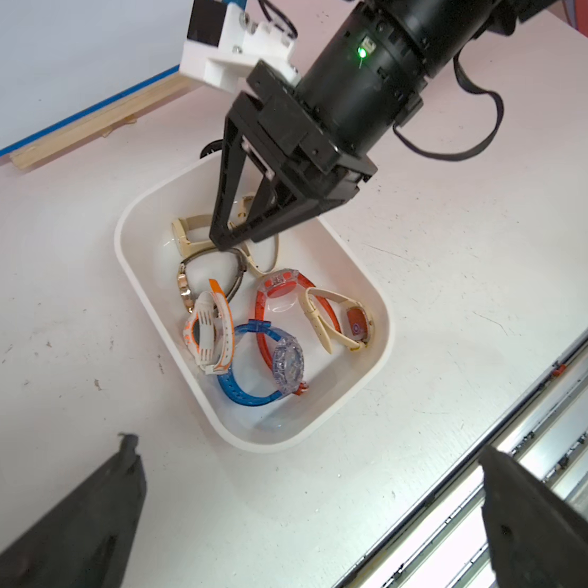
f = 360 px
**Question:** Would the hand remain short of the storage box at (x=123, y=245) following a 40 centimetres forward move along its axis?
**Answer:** no

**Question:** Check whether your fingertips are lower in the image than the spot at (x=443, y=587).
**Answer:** no

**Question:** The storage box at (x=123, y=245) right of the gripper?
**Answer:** no

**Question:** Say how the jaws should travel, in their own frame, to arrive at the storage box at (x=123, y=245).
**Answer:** 16.2 centimetres to the left; 3.4 centimetres down; 22.7 centimetres forward

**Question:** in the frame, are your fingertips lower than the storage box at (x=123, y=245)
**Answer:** yes

